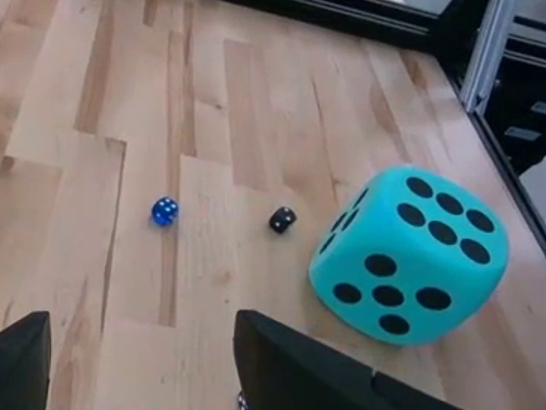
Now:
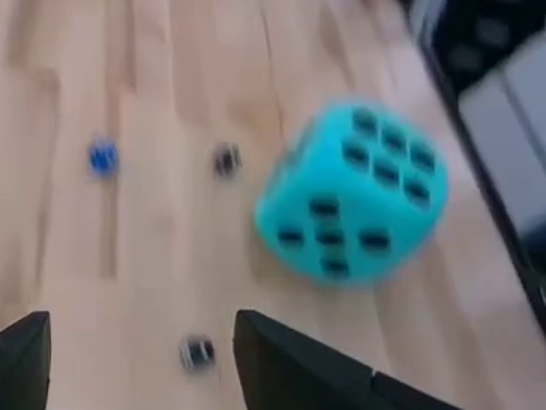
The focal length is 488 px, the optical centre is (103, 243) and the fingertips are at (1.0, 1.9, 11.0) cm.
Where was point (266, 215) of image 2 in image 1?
[321, 270]
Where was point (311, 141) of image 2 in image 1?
[365, 198]
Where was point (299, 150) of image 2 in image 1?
[353, 208]
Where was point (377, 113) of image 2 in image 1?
[432, 176]
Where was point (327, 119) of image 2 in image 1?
[381, 177]
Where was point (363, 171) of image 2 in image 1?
[419, 230]
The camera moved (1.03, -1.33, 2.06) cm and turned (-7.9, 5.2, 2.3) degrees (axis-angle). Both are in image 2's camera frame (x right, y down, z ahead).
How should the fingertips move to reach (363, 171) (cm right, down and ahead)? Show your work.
Same point in image 1: (419, 230)
Lens distortion: small
Corrected for the turn = (419, 230) rotated by (7.9, -5.2, -2.3) degrees = (361, 153)
Parallax in y = 153 - 171 = -18 px
Pixels from centre = 153 - 243 = -90 px
Depth = (focal length * move down - pixels from centre * move ahead) / parallax = (488 * (-1.33) - (-90) * 2.06) / (-18) = (-649.04 - (-185.4)) / (-18) = -463.64 / (-18) = 25.8 cm
Right of the camera: about 13.9 cm
Down from the camera: about -3.8 cm
From the fingertips = (right, down, depth) - fingertips = (13.9, -3.8, 25.8) - (1.0, 1.9, 11.0) = (12.9, -5.7, 14.8) cm
Would closing now pinch that exact spot? no
